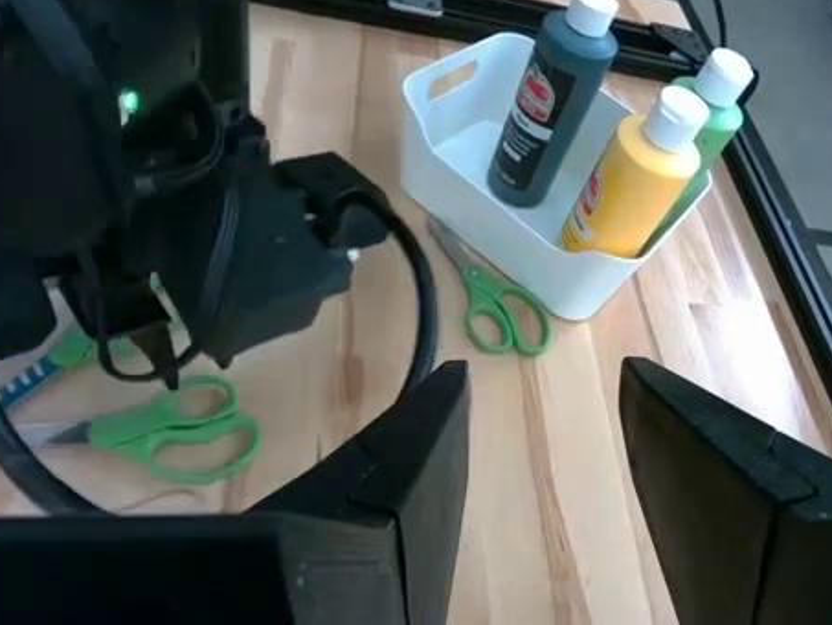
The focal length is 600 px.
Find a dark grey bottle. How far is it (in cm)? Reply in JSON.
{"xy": [573, 52], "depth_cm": 35.7}
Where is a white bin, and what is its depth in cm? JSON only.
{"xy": [452, 129], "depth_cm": 47.4}
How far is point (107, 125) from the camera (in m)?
0.134
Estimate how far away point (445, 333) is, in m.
0.383
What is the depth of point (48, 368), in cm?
30.2
